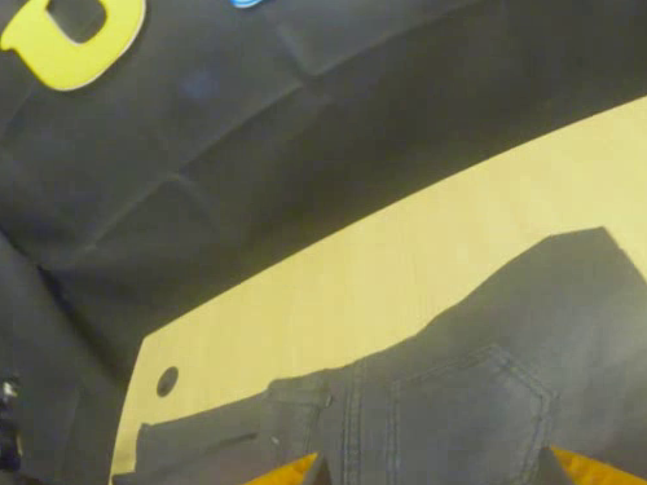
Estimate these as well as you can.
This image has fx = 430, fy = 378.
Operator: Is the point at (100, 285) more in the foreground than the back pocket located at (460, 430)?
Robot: no
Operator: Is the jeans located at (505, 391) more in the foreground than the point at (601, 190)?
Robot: yes
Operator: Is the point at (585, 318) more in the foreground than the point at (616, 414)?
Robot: no
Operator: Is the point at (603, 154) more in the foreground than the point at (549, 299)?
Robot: no
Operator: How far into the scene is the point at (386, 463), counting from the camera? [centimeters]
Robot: 22.5 centimeters
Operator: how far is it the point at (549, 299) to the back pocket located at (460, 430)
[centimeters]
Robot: 10.9 centimeters
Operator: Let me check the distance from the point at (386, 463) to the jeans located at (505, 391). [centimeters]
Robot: 9.4 centimeters
